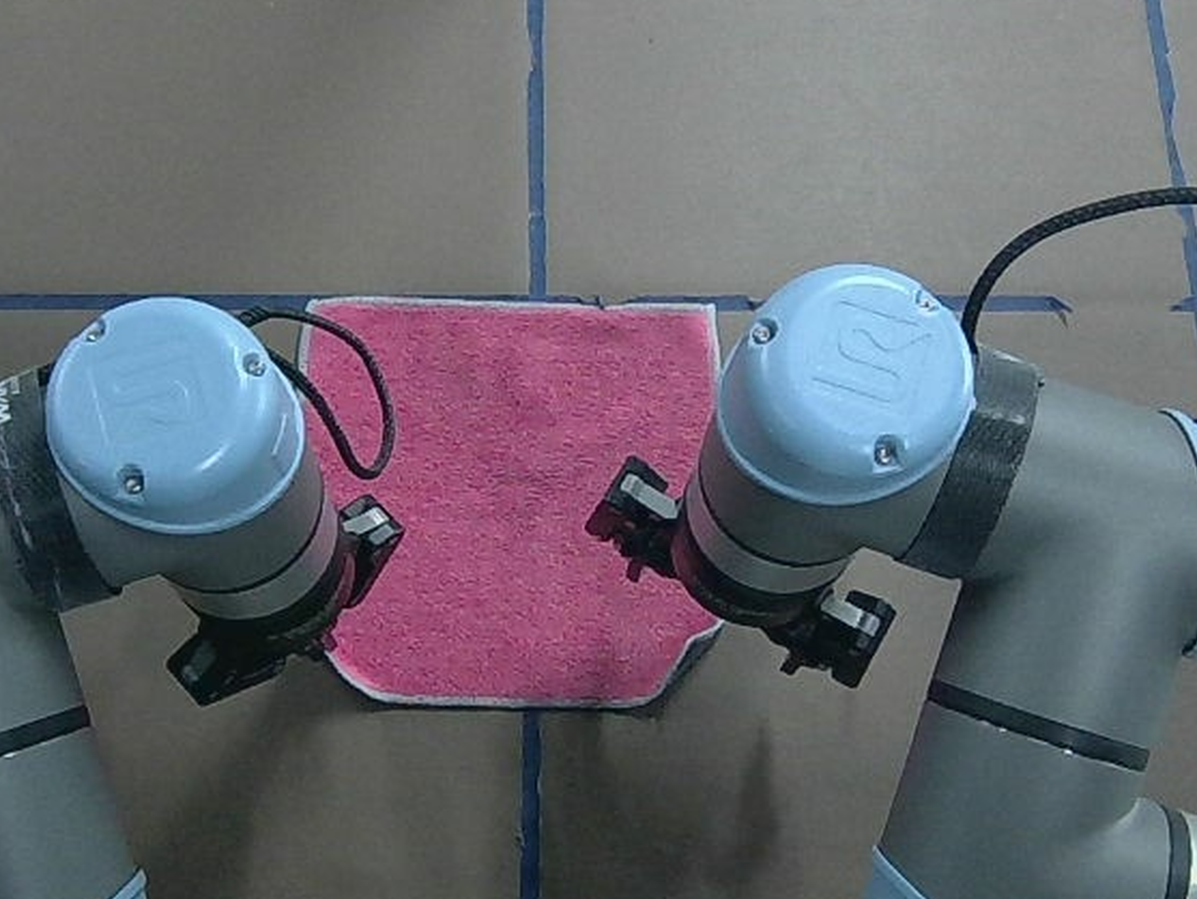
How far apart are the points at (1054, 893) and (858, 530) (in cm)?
13.2
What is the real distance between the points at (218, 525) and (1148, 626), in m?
0.306
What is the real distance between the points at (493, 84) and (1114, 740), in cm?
61.5
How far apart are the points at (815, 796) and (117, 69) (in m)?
0.616
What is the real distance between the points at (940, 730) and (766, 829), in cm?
30.2
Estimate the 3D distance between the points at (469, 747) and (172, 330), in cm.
37.2
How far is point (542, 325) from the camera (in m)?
0.889
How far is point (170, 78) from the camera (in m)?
0.946
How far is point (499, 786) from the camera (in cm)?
79.3
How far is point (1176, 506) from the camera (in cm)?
48.3
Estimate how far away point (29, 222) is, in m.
0.912
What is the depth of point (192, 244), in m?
0.908
